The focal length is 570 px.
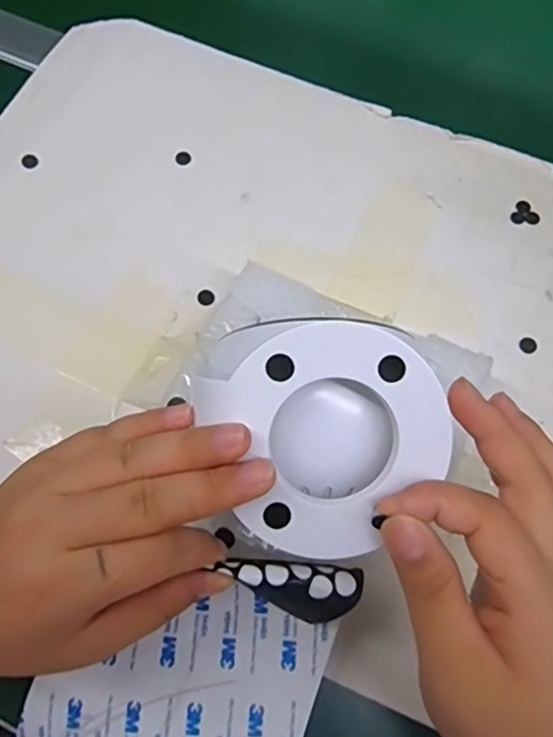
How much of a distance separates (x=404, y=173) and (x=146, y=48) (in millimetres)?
208

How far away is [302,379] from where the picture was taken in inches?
7.96

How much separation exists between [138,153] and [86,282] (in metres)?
0.104

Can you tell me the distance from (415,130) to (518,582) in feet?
1.041

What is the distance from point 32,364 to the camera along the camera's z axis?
13.32 inches

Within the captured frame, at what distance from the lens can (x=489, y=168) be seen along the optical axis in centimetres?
38.6

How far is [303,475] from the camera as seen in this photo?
0.747ft

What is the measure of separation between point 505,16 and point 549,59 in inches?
5.42

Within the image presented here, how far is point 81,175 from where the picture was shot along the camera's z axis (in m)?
0.383

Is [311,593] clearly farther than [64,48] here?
No

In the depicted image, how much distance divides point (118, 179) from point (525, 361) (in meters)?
0.287

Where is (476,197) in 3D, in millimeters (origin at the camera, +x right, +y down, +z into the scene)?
(137, -117, 381)

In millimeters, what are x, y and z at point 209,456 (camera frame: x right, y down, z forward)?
(-23, 29, 198)

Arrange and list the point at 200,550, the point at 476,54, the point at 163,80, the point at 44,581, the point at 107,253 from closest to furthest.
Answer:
the point at 44,581, the point at 200,550, the point at 107,253, the point at 163,80, the point at 476,54

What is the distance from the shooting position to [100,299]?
1.155ft

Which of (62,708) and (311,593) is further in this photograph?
(62,708)

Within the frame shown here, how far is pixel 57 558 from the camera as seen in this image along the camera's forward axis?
0.614 feet

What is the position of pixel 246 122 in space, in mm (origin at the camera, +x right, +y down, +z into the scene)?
(-20, -172, 393)

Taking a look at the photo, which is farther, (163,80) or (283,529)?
(163,80)

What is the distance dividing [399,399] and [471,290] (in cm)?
18.3

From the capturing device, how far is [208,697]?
265 millimetres

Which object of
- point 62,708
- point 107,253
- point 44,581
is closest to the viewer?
point 44,581

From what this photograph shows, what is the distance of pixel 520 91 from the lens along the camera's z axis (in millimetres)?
1192
